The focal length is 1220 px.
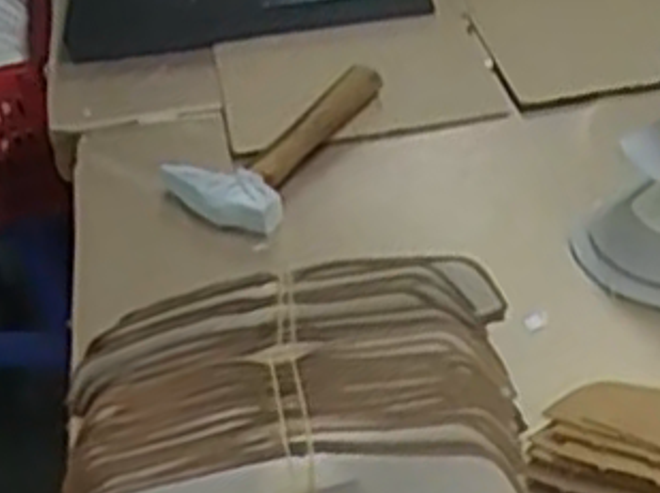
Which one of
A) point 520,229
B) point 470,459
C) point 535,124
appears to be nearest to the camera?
point 470,459

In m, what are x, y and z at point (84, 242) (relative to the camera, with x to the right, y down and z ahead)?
(-0.175, -0.003, 0.867)

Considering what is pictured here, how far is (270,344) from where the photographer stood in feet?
1.778

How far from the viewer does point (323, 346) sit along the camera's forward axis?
53.9cm

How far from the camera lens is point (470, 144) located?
868 mm

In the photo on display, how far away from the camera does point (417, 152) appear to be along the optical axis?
34.09 inches

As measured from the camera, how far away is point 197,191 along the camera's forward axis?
0.810 meters

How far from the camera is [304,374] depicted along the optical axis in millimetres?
518

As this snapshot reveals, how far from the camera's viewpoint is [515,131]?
871mm

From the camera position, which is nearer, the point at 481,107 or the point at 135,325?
the point at 135,325

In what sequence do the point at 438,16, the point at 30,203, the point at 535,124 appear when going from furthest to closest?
the point at 30,203
the point at 438,16
the point at 535,124

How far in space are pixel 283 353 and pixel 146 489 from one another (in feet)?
0.297

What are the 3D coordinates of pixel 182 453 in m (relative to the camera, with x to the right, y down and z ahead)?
(-0.060, 0.084, 0.489)

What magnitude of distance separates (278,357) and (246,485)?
7.0cm

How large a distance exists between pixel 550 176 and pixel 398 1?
0.244 meters

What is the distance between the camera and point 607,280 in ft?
2.364

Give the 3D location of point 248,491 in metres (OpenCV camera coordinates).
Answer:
(-0.033, 0.099, 0.486)

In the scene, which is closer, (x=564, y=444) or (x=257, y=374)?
(x=257, y=374)

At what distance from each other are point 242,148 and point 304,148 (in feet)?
0.144

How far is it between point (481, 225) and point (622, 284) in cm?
11.3

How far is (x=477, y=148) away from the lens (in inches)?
33.93

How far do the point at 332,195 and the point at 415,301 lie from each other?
0.911 ft

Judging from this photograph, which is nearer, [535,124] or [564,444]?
[564,444]
